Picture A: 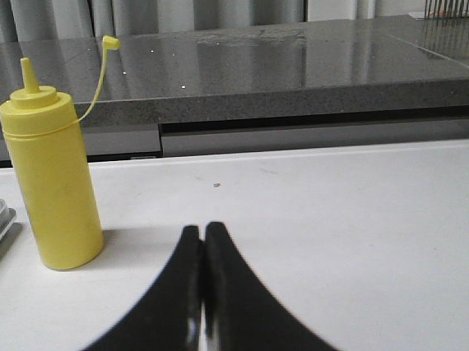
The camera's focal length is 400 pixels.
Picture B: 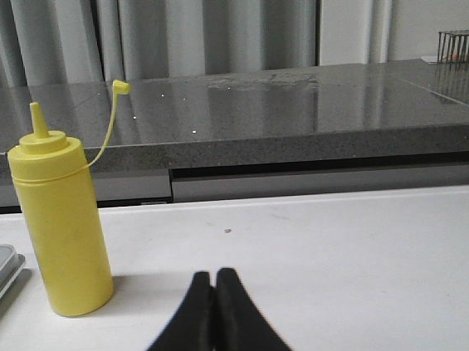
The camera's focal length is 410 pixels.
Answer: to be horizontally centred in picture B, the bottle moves right.
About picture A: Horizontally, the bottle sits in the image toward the left.
